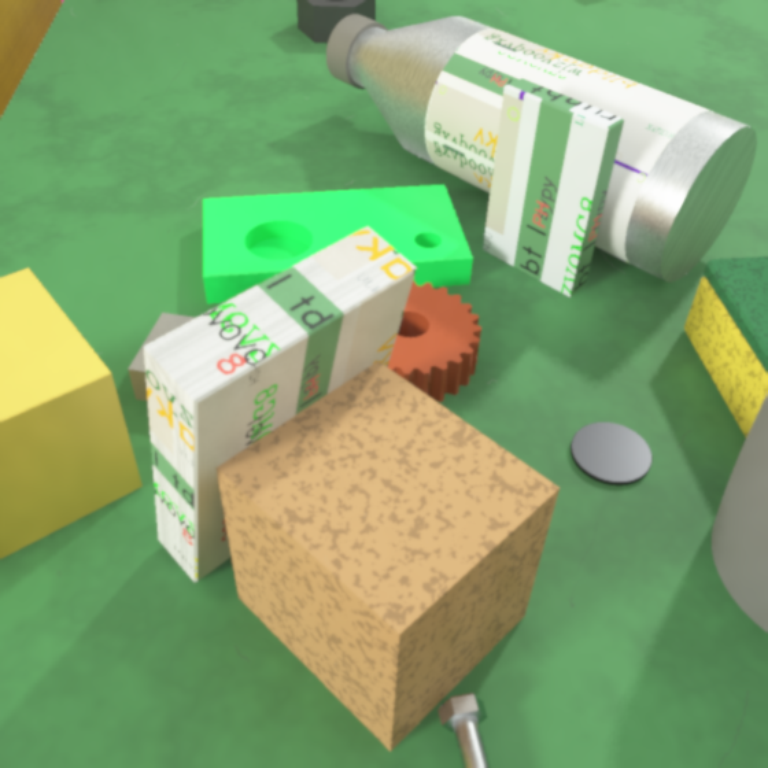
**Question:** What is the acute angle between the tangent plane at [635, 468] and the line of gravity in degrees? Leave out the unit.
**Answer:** 89

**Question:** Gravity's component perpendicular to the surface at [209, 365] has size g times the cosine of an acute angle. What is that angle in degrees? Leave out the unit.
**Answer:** 12

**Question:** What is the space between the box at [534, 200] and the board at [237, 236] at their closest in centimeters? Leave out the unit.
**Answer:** 1.0

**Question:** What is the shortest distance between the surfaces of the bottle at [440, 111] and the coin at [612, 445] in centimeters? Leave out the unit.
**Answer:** 6.8

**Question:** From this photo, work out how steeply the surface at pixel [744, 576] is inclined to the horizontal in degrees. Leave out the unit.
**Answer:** 86

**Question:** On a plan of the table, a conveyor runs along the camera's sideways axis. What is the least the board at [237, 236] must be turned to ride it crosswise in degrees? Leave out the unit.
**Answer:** 80

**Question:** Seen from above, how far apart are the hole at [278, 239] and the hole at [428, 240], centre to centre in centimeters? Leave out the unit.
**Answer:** 5.5

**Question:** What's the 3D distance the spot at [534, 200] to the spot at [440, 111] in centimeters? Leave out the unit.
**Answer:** 6.2

